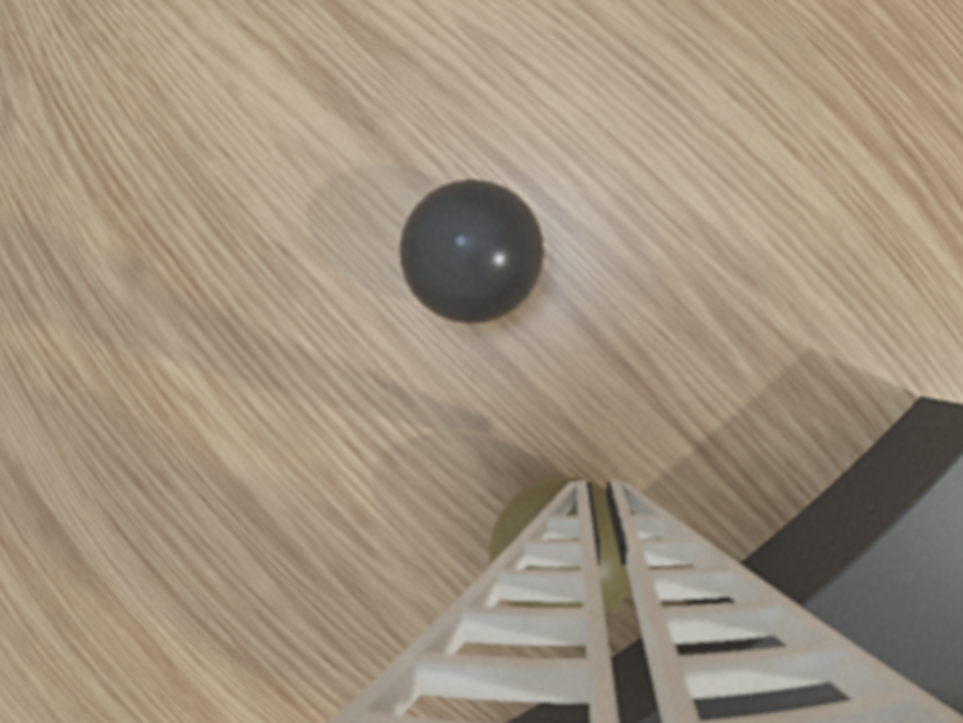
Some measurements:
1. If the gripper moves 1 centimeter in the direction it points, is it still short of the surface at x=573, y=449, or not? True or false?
true
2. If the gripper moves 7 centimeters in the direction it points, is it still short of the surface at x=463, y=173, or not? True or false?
false
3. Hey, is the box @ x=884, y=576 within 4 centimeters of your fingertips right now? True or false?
false
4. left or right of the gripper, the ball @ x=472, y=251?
Left, I think.
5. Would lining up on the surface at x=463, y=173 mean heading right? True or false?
false
